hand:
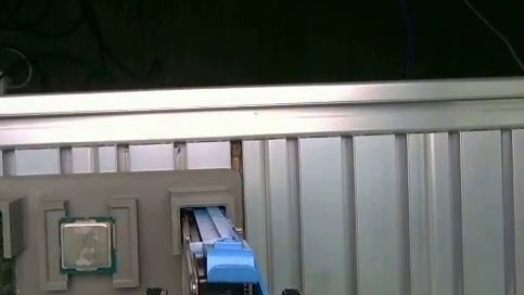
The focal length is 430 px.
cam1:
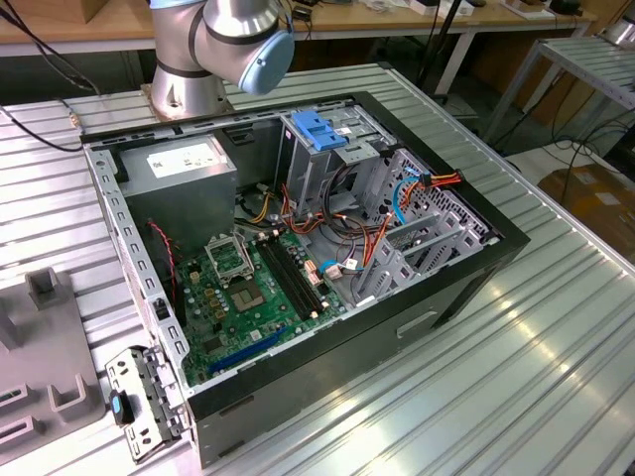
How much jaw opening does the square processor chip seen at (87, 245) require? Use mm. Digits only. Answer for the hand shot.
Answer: 35
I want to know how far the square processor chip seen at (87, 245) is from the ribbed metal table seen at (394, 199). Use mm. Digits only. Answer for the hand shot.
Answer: 217
